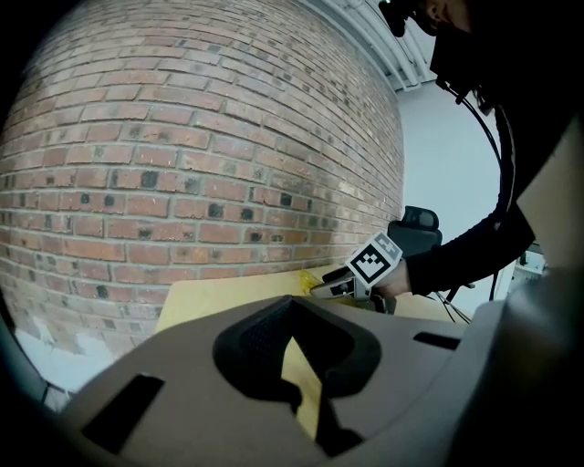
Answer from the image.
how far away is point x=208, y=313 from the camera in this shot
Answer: 21.4 cm.
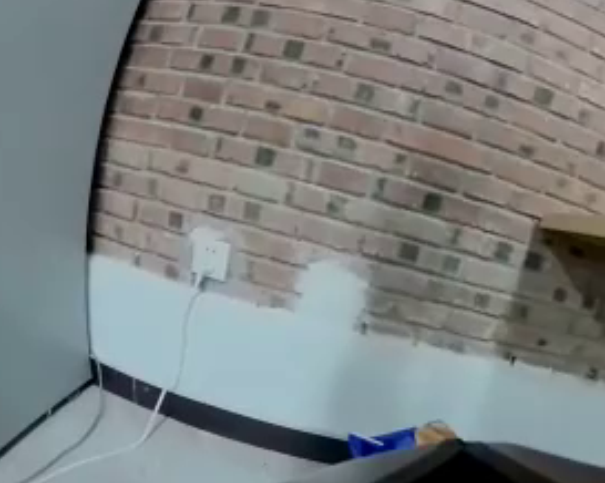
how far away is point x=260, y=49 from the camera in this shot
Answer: 73.8 cm.
